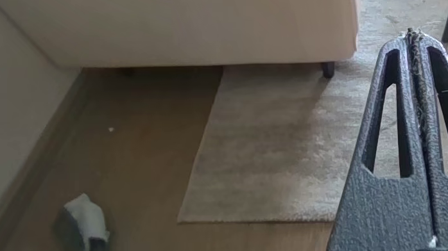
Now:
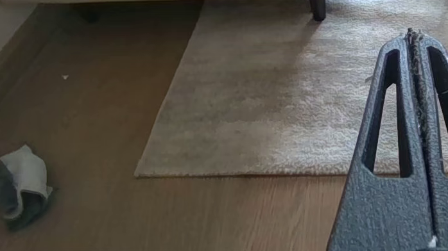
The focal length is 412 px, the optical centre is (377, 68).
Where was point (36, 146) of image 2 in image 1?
[93, 195]
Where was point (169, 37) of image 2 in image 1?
[199, 92]
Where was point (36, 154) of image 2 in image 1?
[94, 202]
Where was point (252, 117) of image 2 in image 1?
[274, 169]
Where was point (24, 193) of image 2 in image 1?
[90, 239]
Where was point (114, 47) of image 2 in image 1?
[151, 101]
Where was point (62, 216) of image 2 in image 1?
out of view
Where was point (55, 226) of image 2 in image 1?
out of view
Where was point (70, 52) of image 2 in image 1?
[113, 106]
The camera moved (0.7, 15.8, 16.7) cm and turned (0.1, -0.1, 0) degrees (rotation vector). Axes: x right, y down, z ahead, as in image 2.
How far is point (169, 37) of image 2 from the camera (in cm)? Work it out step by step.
Match in image 1: (199, 92)
Lens distortion: small
Without the rotation = (199, 92) rotated by (-0.1, 0.1, 0) degrees = (200, 93)
Disparity in y = 93 − 37 = 56 px
Pixels from centre = 93 − 68 = 25 px
Depth = (focal length × move down − pixels from centre × move ahead) / disparity = (412 × 15.8 − 25 × 16.7) / 56 = (6509.6 − 417.5) / 56 = 6092.1 / 56 = 108.8 cm
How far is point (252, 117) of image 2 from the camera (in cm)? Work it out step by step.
Match in image 1: (274, 169)
Lens distortion: small
Without the rotation = (274, 169) rotated by (-0.1, 0.1, 0) degrees = (275, 170)
Disparity in y = 170 − 117 = 53 px
Pixels from centre = 170 − 68 = 102 px
Depth = (focal length × move down − pixels from centre × move ahead) / disparity = (412 × 15.8 − 102 × 16.7) / 53 = (6509.6 − 1703.4) / 53 = 4806.2 / 53 = 90.7 cm
